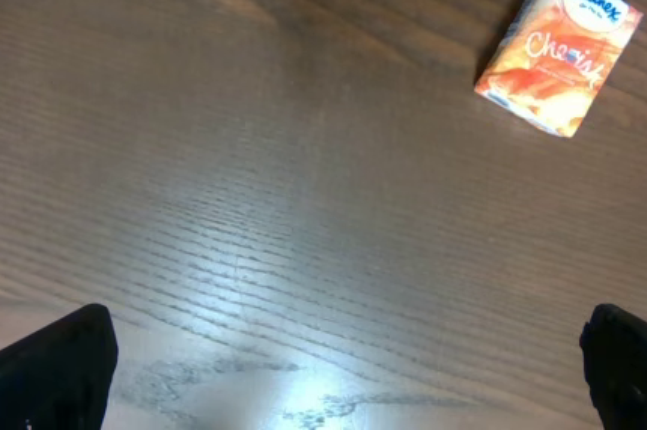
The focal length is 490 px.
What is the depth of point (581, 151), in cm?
28.0
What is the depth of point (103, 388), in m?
0.094
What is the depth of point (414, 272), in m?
0.279
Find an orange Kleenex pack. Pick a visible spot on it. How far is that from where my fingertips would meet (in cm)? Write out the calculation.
Where the fingertips would meet: at (339, 333), depth: about 9.5 cm
Orange Kleenex pack: at (574, 26), depth: about 24.0 cm
Ahead = object depth - fingertip depth = 24.0 - 9.5 = 14.5 cm
Right of the fingertips: about 11.4 cm
Down from the fingertips: about -10.0 cm
Total distance = sqrt(ahead^2 + right^2 + down^2) = sqrt(14.5^2 + 11.4^2 + (-10.0)^2) = 21.0 cm
